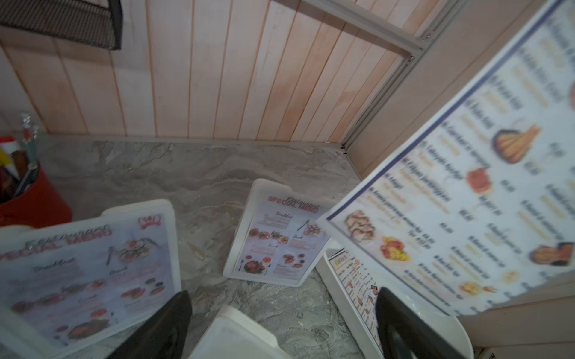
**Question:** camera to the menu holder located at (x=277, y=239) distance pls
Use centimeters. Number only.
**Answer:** 33.9

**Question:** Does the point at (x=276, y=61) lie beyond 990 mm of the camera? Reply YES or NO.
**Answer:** NO

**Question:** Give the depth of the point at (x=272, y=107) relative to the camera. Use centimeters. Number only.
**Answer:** 59.4

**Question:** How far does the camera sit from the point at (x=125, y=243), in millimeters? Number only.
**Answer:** 210

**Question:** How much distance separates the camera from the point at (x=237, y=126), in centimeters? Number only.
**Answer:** 59.5

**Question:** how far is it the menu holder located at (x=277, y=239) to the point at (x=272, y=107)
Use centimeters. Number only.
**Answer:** 39.2

